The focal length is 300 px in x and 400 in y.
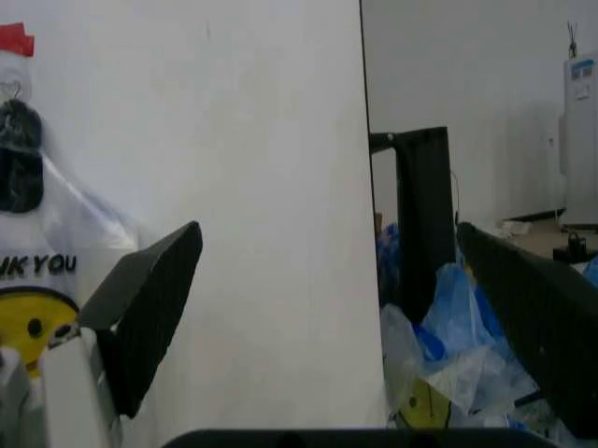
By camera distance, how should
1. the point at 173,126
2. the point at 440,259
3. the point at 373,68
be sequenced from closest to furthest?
the point at 173,126, the point at 440,259, the point at 373,68

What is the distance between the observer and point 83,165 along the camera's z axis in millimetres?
424

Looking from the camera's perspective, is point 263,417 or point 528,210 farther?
point 528,210

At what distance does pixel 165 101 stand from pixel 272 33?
181 mm

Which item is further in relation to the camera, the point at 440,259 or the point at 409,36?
the point at 409,36

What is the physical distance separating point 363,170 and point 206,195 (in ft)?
0.851

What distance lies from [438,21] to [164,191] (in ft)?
9.225

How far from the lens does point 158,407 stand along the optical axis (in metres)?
0.456

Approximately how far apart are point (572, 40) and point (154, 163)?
377.0cm

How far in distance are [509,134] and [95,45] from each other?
10.632ft

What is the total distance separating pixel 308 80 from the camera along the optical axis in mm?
488

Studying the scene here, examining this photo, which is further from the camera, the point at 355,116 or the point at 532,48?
the point at 532,48

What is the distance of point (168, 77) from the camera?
1.454 feet

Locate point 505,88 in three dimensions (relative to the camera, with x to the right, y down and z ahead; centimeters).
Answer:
(188.8, -92.7, 268.3)

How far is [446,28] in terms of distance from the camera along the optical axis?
255.0 cm

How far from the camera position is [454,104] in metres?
2.617

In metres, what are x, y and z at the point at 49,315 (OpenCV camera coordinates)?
(-0.325, 0.088, 0.396)

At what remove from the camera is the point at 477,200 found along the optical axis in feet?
8.985

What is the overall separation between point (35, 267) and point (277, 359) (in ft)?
1.145

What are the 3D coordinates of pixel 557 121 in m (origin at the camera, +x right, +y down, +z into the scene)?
(2.447, -0.730, 2.792)

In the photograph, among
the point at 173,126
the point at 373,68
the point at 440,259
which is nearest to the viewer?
the point at 173,126

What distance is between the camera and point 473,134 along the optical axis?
2672 mm

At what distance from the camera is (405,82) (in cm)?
252.7
